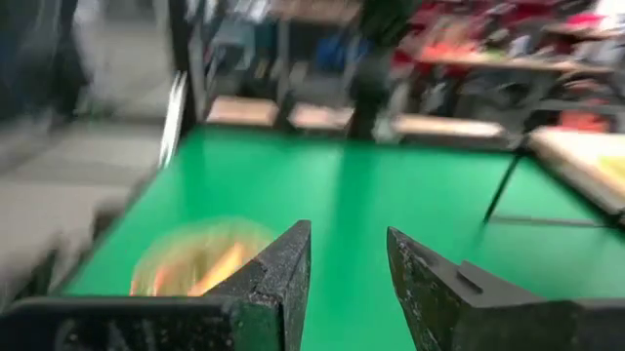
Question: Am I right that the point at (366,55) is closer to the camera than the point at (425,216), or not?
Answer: No

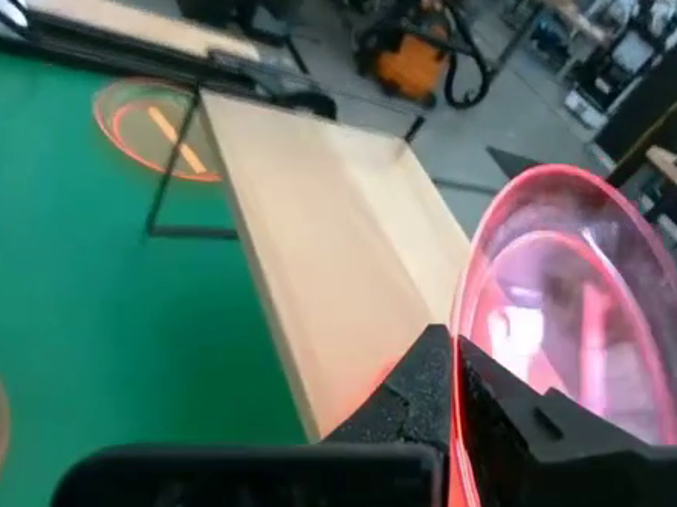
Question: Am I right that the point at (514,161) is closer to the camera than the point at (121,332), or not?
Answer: No

